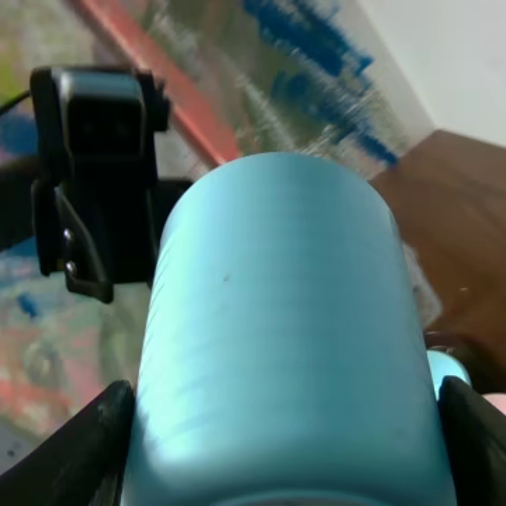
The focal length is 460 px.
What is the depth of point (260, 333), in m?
0.08
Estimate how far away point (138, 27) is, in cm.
90.6
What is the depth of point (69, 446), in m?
0.07
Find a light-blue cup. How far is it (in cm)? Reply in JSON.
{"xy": [286, 416], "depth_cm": 6.9}
